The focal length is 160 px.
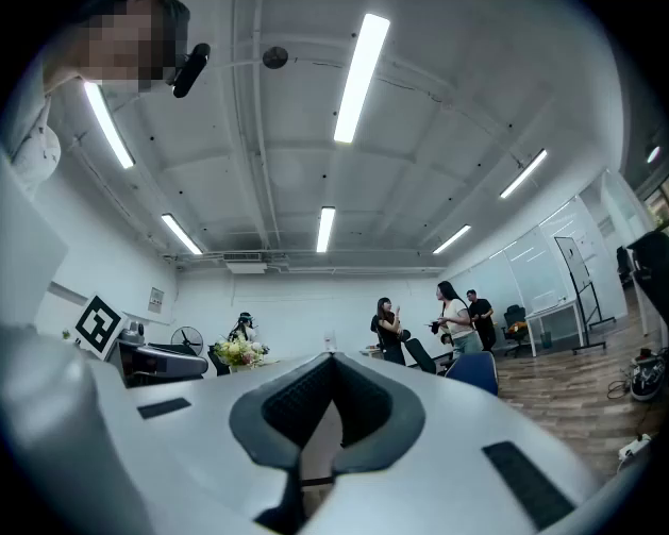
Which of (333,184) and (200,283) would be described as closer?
(333,184)

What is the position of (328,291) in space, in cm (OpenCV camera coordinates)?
(-16.2, 61.9, 401.8)

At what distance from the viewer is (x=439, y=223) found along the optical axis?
144.06 inches

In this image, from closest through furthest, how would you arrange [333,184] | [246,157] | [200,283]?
[246,157] → [333,184] → [200,283]

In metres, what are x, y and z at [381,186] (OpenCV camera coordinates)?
(0.918, -1.600, 2.932)

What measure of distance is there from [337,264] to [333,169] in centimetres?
242.3

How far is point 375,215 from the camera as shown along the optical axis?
11.970ft

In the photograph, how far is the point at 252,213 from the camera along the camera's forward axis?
2.62 meters

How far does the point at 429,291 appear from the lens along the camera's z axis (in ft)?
14.77

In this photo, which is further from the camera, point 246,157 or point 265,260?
point 265,260

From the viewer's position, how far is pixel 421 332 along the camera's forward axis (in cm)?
391.9

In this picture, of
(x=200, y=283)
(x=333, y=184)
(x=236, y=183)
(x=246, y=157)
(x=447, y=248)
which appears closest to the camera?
(x=246, y=157)

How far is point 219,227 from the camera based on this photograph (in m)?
2.91

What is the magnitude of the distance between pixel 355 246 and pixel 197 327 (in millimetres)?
4647

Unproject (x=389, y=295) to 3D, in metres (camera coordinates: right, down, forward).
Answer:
(1.520, 0.758, 4.248)

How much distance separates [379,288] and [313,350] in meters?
2.32

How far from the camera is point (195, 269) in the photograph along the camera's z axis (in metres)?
3.64

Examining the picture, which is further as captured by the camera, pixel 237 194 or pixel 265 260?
pixel 265 260

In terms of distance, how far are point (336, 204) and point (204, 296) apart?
391.9 centimetres

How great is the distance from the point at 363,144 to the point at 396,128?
1.883 ft

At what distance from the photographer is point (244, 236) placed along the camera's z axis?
3.35 metres

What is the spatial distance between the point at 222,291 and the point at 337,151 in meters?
3.98

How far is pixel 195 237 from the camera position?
2817 millimetres
